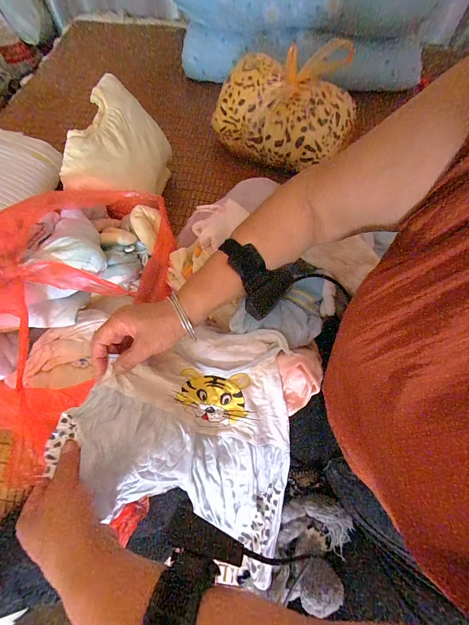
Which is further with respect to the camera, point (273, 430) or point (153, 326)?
point (273, 430)

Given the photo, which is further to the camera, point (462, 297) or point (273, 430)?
point (273, 430)

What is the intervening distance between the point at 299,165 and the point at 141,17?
157.0 cm

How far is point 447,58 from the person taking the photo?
0.543 metres

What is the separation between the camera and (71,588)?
8.85 inches

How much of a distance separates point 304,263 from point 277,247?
0.175 feet

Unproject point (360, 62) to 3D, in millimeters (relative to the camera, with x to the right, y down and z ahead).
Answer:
(308, -609, 690)

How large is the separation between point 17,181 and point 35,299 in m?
0.392

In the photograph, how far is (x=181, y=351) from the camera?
1.351 ft

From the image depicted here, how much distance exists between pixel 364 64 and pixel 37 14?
169.2 centimetres

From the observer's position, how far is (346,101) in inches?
27.00

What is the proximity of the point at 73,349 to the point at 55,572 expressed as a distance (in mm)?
307

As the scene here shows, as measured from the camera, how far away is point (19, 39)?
4.336ft

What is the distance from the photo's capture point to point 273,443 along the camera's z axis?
1.323 feet

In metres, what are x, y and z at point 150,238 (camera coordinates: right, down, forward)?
(-0.151, -0.132, 0.506)

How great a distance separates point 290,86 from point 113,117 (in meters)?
0.408

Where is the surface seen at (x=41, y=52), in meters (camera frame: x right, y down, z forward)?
(-0.918, -1.235, 1.343)

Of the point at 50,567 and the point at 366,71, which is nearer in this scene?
the point at 50,567

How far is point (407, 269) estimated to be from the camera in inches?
9.23

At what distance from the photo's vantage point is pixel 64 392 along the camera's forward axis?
0.418 meters

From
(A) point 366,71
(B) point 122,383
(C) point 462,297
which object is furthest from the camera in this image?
(A) point 366,71

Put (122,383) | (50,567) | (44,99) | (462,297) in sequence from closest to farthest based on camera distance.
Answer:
(462,297) → (50,567) → (122,383) → (44,99)

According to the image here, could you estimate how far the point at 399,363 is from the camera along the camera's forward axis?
0.726ft
